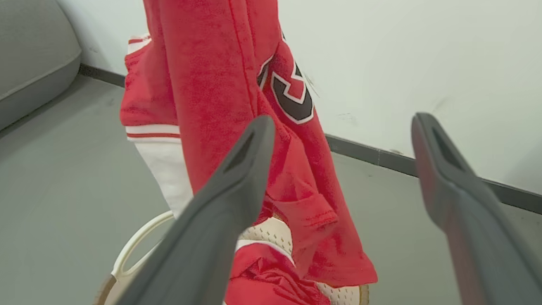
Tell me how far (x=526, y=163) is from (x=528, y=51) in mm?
206

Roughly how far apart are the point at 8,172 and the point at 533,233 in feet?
3.587

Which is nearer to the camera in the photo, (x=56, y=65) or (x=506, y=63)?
(x=506, y=63)

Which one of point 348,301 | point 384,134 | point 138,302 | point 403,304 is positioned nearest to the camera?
point 138,302

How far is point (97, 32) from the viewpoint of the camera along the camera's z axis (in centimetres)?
101.0

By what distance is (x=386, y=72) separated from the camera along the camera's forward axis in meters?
0.569

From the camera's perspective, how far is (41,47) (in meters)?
0.961

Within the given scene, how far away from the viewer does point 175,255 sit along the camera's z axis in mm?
71

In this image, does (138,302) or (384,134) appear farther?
(384,134)

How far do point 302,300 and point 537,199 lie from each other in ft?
1.452

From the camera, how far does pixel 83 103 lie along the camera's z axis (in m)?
1.078

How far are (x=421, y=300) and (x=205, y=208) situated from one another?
0.548 m

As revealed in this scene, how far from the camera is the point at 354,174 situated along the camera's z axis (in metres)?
0.726

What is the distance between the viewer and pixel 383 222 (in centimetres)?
63.0

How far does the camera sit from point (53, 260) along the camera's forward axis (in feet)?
2.264

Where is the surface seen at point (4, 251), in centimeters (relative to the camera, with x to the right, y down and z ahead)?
(-48.1, 17.7, 71.9)

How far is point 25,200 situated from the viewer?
0.807 m

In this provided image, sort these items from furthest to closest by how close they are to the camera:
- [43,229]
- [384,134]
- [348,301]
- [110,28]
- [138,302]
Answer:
[110,28], [43,229], [384,134], [348,301], [138,302]

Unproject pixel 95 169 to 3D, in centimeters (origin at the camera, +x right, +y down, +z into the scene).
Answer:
(-38.8, 3.5, 85.3)

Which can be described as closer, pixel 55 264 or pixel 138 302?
pixel 138 302

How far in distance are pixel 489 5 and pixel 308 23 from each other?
293 mm

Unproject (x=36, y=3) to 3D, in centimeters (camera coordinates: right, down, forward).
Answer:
(-60.1, -38.5, 94.3)

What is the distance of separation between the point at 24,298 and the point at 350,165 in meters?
0.611
